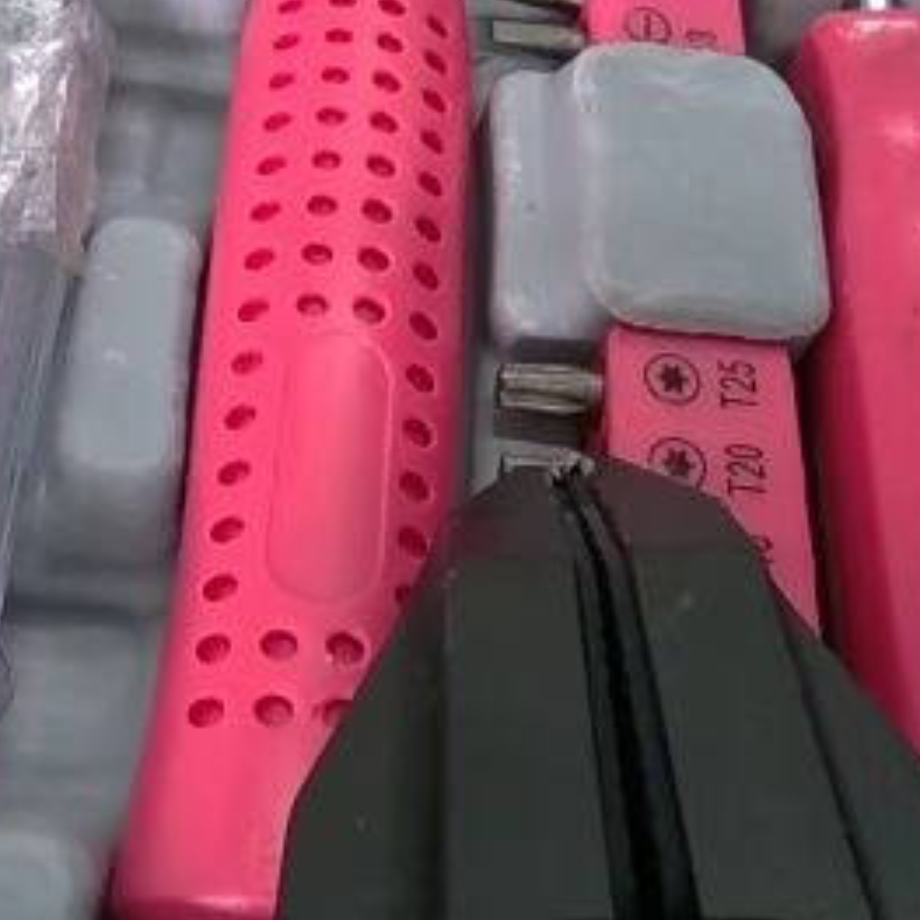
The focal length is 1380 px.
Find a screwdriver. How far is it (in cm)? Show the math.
Position in the image: (330, 393)
Opposite edges: (211, 258), (463, 297)
Apparent size = sqrt((463 - 211)^2 + (297 - 258)^2) = 255 px
Physical size ≈ 2.0 cm
Distance = focal length * physical size / apparent size = 1380 * 2.0 / 255 = 10.8 cm
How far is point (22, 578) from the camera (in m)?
0.098
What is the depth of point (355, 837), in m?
0.063
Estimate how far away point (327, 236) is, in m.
0.107
